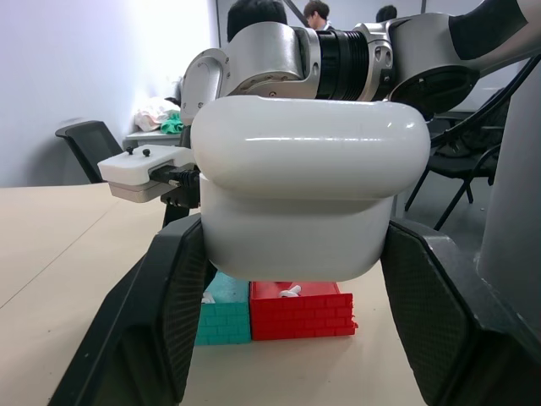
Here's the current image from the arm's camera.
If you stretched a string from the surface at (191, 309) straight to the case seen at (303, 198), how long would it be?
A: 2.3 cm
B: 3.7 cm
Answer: B
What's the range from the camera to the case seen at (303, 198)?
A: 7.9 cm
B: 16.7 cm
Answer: A
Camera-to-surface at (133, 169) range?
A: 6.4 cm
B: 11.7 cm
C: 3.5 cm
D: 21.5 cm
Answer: D
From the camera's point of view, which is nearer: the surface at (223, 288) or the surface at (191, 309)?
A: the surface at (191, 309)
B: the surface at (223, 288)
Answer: A
